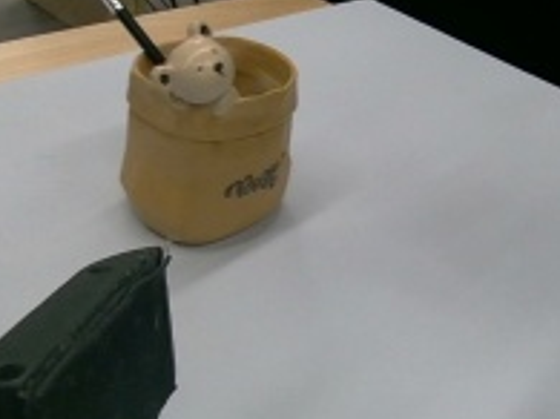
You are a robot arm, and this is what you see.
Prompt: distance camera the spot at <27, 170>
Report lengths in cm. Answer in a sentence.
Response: The distance between the lens and the spot at <27, 170> is 35.1 centimetres.

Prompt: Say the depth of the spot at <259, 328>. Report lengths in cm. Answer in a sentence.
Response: The distance between the lens and the spot at <259, 328> is 27.5 centimetres.

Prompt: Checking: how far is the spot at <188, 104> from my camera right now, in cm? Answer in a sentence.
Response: The distance from the camera to the spot at <188, 104> is 27.0 centimetres.

